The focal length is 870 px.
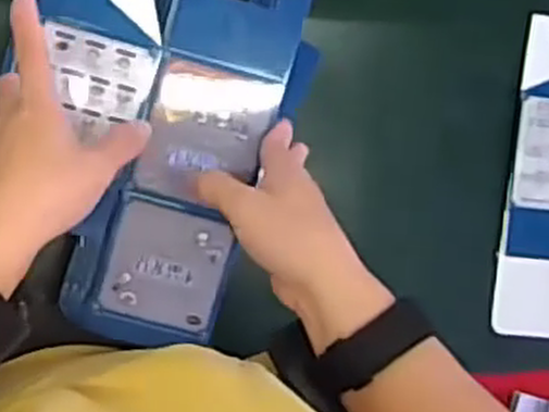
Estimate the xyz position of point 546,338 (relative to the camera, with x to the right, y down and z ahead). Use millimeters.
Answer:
(202, 101, 702)

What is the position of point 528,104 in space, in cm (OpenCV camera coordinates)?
(18.4, -7.4, 68.6)

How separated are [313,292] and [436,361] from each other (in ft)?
0.24

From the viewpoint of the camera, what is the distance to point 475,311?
68.4 cm

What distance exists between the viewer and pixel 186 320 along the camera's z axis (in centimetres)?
55.2

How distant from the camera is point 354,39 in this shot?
65.8 centimetres

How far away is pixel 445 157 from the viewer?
0.68 m

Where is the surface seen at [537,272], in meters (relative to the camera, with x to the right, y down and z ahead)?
(0.194, 0.050, 0.698)

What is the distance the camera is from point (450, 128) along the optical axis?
0.67 metres

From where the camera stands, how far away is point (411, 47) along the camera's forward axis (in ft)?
2.18

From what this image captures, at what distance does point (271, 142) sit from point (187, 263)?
0.09 m

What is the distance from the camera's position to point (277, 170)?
49.9 centimetres

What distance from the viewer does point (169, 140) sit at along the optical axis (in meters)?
0.54

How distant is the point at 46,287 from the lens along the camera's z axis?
0.55m

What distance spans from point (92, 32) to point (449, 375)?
0.28 metres

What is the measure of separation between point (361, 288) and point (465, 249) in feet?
0.81

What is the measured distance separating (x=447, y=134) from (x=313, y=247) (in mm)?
251
